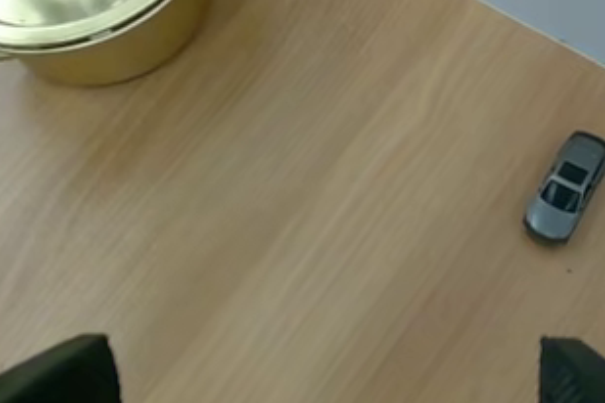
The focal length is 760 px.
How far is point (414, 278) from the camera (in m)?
0.40
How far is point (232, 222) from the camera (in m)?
0.41
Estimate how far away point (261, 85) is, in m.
0.45
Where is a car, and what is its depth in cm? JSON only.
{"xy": [566, 184], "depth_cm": 39.8}
